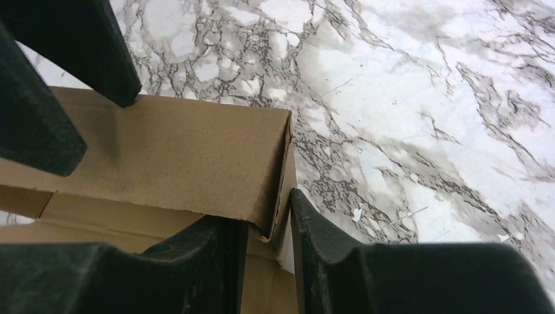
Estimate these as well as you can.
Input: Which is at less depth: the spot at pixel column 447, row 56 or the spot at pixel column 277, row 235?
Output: The spot at pixel column 277, row 235, I think.
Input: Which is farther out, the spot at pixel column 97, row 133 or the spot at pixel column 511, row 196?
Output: The spot at pixel column 511, row 196 is more distant.
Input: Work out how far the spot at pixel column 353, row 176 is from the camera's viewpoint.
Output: 19.3 centimeters from the camera.
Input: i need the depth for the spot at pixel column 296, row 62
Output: 24.2 centimeters or so.
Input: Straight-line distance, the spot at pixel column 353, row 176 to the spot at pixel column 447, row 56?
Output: Around 13.4 centimeters, point to point.
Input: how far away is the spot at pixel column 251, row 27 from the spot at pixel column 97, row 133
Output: Somewhere around 19.4 centimeters.
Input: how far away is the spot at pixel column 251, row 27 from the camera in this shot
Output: I'd say 26.5 centimeters.
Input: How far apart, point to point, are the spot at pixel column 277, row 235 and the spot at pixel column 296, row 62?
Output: The distance is about 16.0 centimeters.
